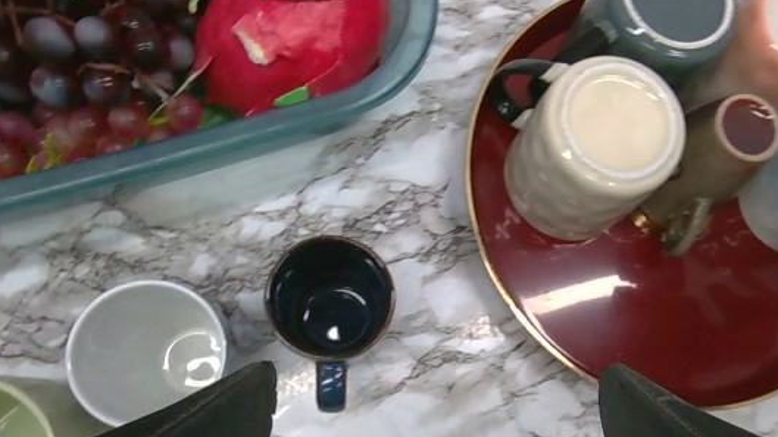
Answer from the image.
1. To extend this photo's scene beyond the dark mug at [659, 11], continuing away from the gripper, should I add canvas on the left or right edge?
Right
2. If the gripper sweeps from the far right of the camera view to the far left, does it pass the cream mug at [600, 140] after or before passing its current position?
Before
3. If the camera image were mistakenly flipped horizontally, would the cream mug at [600, 140] appear to the right or left of the gripper?
Left
